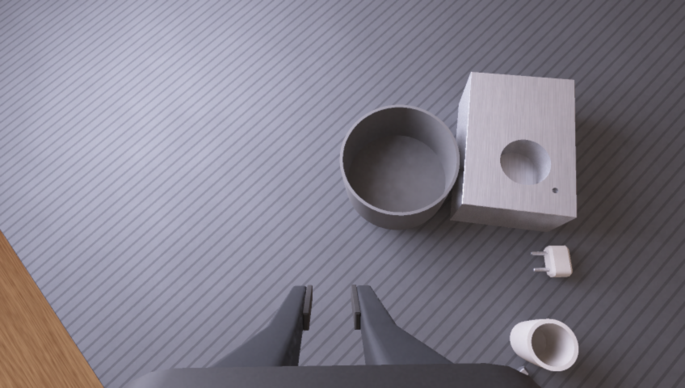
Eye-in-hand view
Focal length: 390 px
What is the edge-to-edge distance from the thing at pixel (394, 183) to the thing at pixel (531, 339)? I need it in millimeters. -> 152 millimeters
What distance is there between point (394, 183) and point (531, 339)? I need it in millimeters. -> 233 millimeters
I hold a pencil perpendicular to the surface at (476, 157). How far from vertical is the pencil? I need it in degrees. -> 0°
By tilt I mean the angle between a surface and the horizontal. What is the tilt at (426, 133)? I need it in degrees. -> 90°
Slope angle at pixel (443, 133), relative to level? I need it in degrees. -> 89°
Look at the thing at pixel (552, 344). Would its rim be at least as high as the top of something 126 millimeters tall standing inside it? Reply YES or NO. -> NO
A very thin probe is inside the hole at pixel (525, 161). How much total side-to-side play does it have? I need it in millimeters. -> 54 millimeters
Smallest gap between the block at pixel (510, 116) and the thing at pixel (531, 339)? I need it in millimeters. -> 105 millimeters
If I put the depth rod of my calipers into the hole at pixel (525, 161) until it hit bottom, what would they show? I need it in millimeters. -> 38 millimeters
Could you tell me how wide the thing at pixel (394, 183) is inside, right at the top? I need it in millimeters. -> 127 millimeters
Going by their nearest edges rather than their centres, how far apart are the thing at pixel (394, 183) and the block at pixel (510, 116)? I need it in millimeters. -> 6 millimeters
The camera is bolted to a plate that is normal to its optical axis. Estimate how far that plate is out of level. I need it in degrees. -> 18°
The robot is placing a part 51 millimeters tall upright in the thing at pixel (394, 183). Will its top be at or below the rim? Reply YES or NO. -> YES
